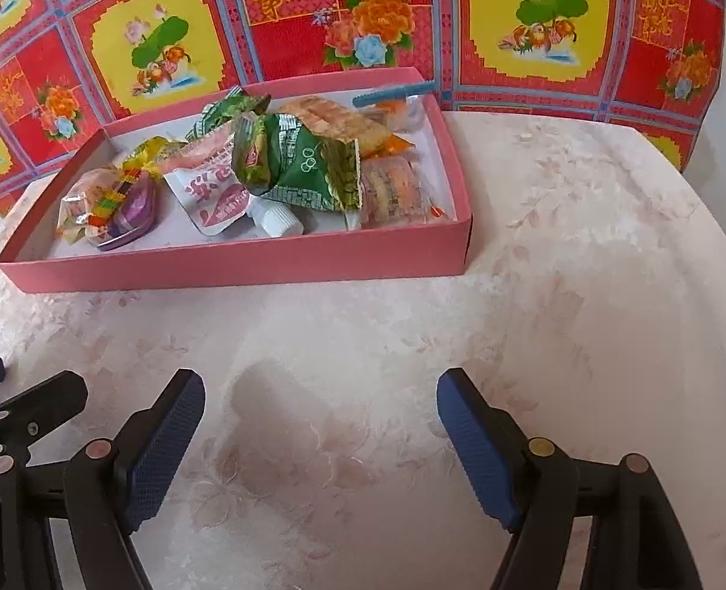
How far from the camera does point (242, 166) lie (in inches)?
5.65

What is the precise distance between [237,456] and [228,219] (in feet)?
0.369

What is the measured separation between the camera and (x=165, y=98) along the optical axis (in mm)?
238

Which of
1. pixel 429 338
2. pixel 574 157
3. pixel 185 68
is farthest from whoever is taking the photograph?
pixel 185 68

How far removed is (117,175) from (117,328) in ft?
0.323

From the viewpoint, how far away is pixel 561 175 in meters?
0.189

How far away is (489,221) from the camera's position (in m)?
0.174

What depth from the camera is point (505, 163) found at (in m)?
0.200

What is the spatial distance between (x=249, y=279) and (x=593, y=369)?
5.86 inches

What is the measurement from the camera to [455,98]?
24.8 cm

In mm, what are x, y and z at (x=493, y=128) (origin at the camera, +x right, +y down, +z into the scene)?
(93, -113, 225)

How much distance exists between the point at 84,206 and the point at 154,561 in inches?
7.29

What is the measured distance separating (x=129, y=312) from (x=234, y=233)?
69 mm

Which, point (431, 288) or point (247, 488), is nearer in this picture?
point (247, 488)

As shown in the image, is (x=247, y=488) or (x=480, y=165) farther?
(x=480, y=165)

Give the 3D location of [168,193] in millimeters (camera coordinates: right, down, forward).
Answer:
(-127, -66, 209)

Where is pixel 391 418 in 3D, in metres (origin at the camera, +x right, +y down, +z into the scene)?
(0.010, 0.043, 0.122)

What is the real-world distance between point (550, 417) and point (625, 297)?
7.0 cm

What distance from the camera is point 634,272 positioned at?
14.2 cm

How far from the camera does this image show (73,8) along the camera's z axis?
14.9cm

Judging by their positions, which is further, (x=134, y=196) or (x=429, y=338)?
(x=134, y=196)

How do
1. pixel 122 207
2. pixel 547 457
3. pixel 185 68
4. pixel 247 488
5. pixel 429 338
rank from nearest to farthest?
pixel 547 457, pixel 247 488, pixel 429 338, pixel 122 207, pixel 185 68

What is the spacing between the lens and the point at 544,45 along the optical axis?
201 mm
